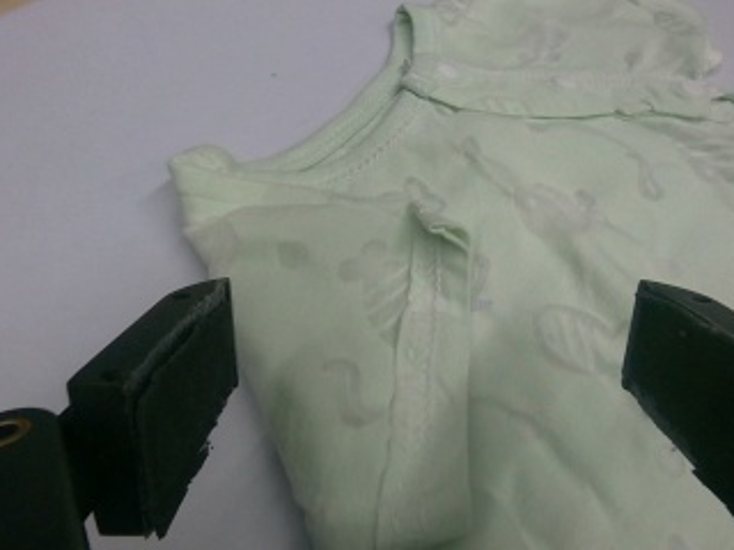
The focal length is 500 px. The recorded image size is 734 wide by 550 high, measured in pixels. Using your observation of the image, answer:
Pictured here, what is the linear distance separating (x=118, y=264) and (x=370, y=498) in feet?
0.332

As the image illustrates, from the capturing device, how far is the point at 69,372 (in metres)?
0.133

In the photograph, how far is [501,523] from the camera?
0.112 metres

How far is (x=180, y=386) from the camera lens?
73mm

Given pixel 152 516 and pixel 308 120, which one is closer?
pixel 152 516

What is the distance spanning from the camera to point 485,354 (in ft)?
0.434

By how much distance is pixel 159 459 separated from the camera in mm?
67

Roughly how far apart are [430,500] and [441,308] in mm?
51

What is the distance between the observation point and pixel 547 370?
131 mm

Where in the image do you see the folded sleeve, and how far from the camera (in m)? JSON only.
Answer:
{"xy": [361, 285], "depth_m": 0.137}

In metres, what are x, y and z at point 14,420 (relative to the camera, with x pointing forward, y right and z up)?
(0.063, -0.043, -0.018)

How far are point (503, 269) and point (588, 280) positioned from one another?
0.025m

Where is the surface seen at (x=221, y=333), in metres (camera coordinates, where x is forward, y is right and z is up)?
(0.088, -0.025, -0.010)

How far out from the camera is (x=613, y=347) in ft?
0.442

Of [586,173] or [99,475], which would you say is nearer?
[99,475]

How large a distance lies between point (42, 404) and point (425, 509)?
0.327 feet

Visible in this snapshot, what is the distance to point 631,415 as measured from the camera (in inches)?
4.96

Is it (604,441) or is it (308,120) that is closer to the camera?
(604,441)
